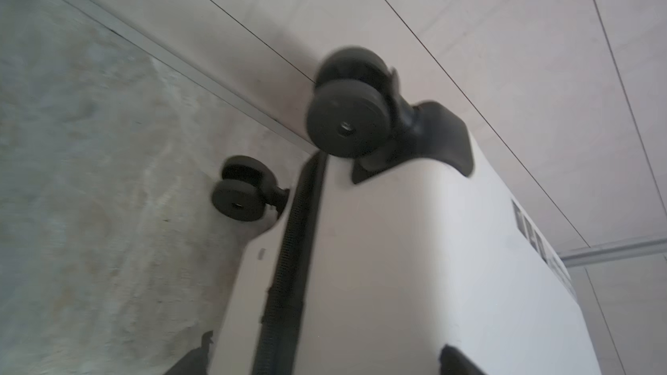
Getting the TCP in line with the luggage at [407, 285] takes 37 millimeters to the right and 8 millimeters up.
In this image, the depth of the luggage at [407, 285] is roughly 114 millimeters.
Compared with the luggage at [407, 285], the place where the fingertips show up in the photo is lower.
